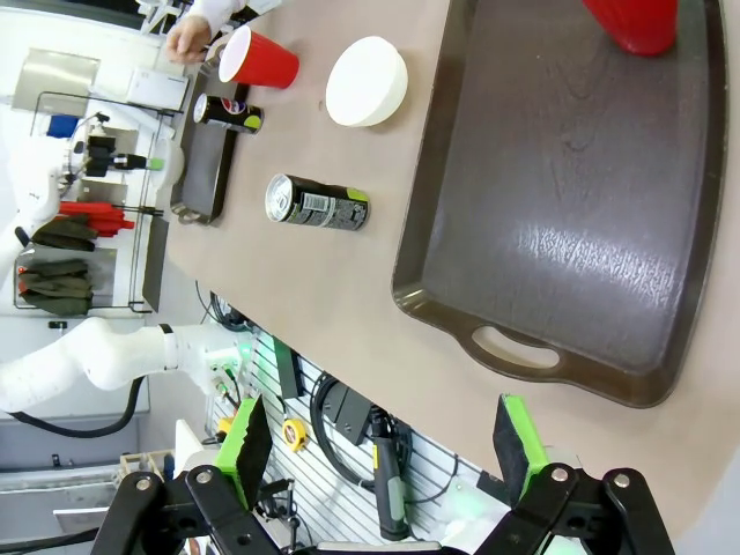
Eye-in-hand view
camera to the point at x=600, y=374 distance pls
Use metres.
0.295
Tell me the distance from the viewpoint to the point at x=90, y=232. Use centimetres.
364.5
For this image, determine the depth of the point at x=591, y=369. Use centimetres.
30.2
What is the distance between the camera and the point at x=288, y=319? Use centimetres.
61.7
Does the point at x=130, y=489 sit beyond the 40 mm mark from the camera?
Yes
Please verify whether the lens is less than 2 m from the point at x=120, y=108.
No
